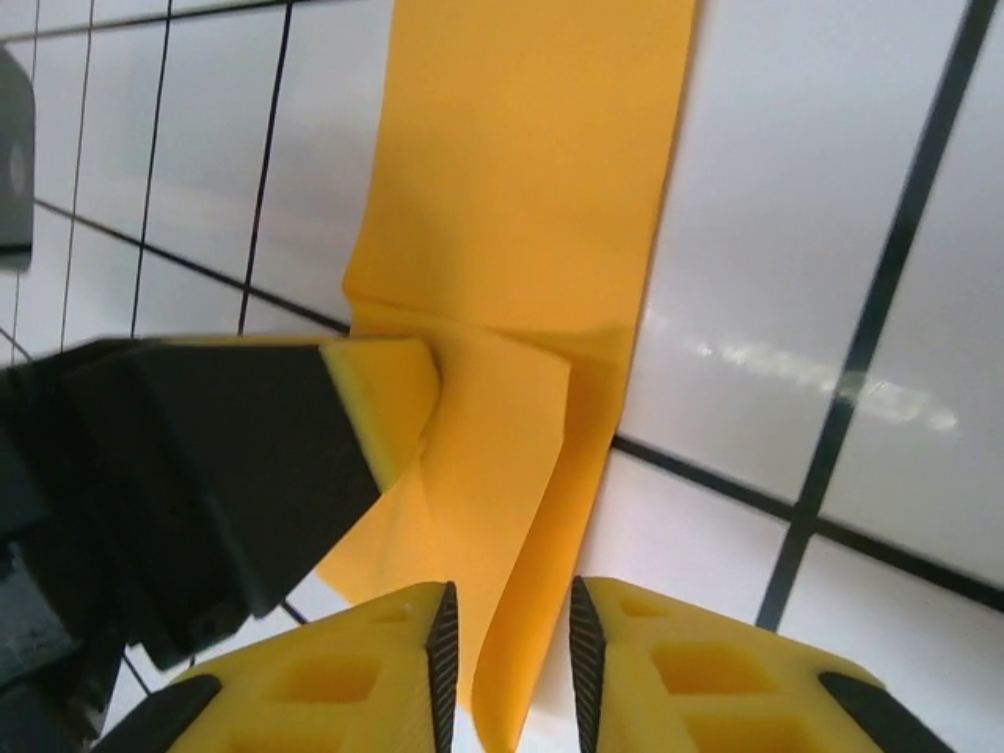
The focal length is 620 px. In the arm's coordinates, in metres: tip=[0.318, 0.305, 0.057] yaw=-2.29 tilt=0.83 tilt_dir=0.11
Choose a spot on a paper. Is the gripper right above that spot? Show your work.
Paper: at (524, 140)
Going straight down, the gripper lands at: (651, 558)
Gap right in the picture ~ -0.027 m
Gap up in the picture ~ 0.096 m
Picture right, in the arm's axes = (cos(yaw), sin(yaw)) = (cos(-2.29), sin(-2.29)) = (-0.659, -0.752)
Picture up, in the arm's axes = (-sin(yaw), cos(yaw)) = (0.752, -0.659)
Move = gap right * picture right + gap up * picture up = -0.027 * (-0.659, -0.752) + 0.096 * (0.752, -0.659) = (0.090, -0.043) m
Goal = tip + move = (0.318, 0.305) + (0.090, -0.043) = (0.408, 0.262) m
Length of the move = sqrt(0.090**2 + (-0.043)**2) = 0.100 m
Lined up (within 0.02 m)? 0.100 >= 0.02, so no
